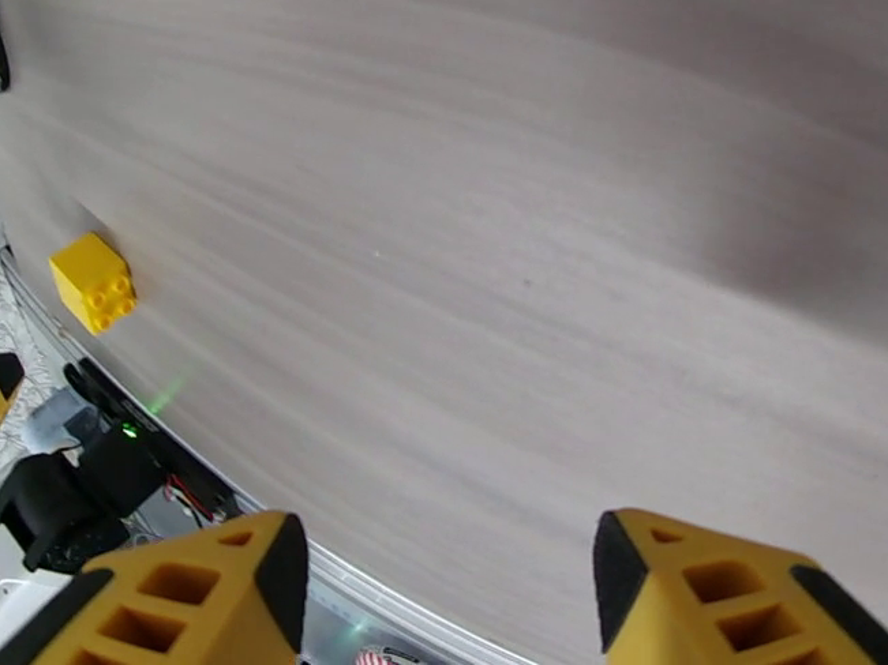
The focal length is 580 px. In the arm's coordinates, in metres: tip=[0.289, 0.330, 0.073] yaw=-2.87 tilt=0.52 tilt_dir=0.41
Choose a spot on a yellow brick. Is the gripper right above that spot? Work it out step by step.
Yellow brick: pixel (90, 274)
Spot straight below the gripper: (592, 345)
Error right in the picture ~ -0.238 m
Error up in the picture ~ -0.044 m (measured in the arm's xy plane; from this camera angle, the point appears above the landing spot)
Picture right, in the arm's axes = (cos(yaw), sin(yaw)) = (cos(-2.87), sin(-2.87)) = (-0.963, -0.268)
Picture up, in the arm's axes = (-sin(yaw), cos(yaw)) = (0.268, -0.963)
Move = error right * picture right + error up * picture up = -0.238 * (-0.963, -0.268) + (-0.044) * (0.268, -0.963) = (0.217, 0.106) m
Goal = tip + move = (0.289, 0.330) + (0.217, 0.106) = (0.506, 0.436) m
Distance to move = sqrt(0.217**2 + 0.106**2) = 0.242 m
Lined up (within 0.02 m)? 0.242 >= 0.02, so no
